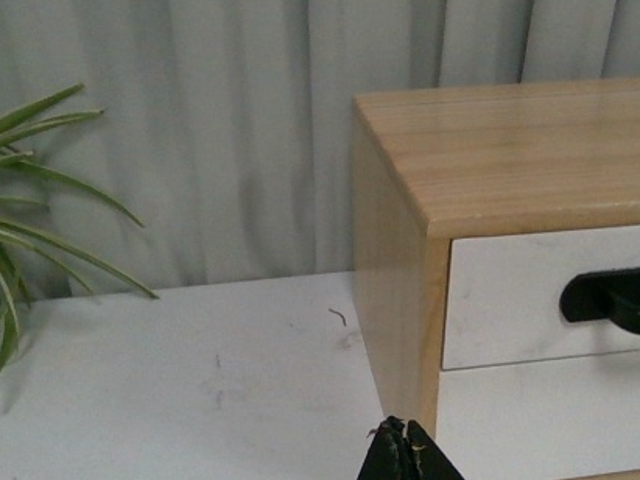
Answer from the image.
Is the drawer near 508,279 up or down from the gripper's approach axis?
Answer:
Down.
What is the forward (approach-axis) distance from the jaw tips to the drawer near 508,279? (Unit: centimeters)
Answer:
19.1 cm.
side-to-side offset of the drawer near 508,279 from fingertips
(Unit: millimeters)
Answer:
81 mm to the right.
